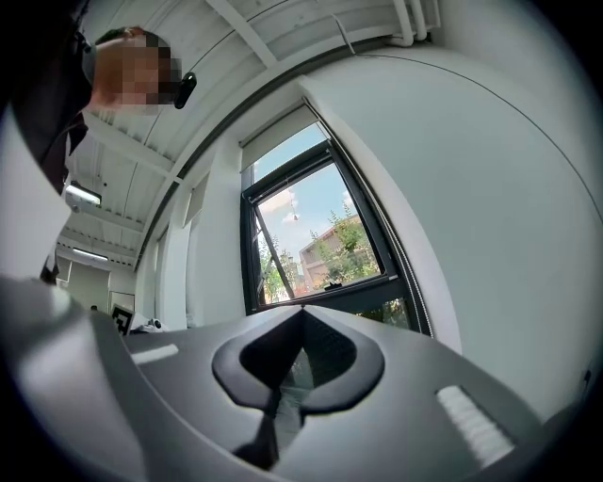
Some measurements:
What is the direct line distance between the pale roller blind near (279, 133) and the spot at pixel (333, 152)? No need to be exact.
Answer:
~556 mm
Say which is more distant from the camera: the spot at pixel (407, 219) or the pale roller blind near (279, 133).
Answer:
The pale roller blind near (279, 133)
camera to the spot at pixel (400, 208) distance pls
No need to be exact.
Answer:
~320 mm
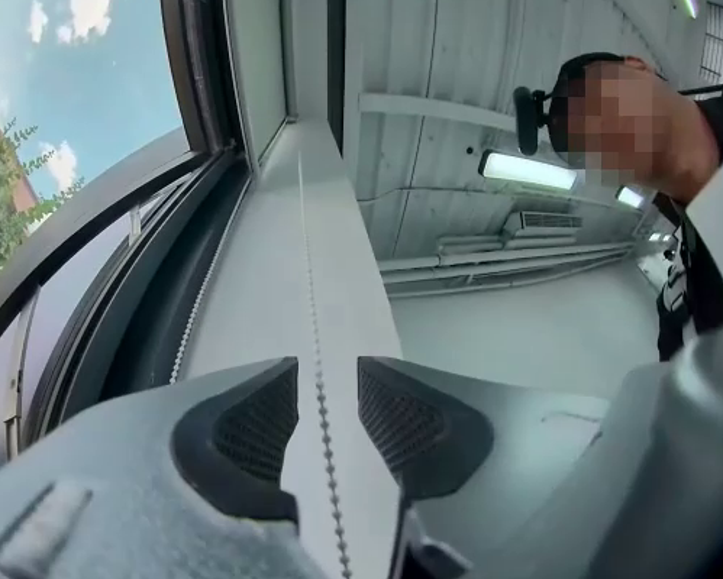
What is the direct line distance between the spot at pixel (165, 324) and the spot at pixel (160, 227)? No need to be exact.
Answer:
~117 mm
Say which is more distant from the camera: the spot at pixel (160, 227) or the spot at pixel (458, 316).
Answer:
The spot at pixel (458, 316)
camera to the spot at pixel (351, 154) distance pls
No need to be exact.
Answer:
~1169 mm
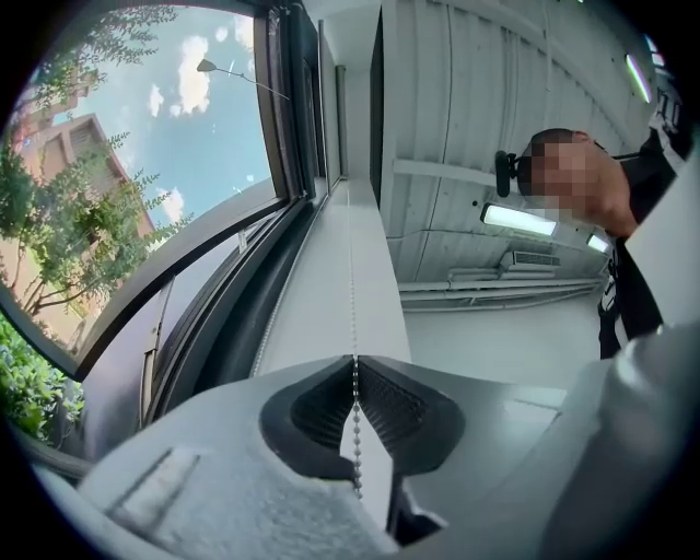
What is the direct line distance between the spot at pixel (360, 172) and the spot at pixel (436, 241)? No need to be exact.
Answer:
~1179 mm
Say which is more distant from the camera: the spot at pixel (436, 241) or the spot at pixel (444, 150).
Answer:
The spot at pixel (436, 241)
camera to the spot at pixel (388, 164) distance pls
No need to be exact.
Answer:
~1102 mm
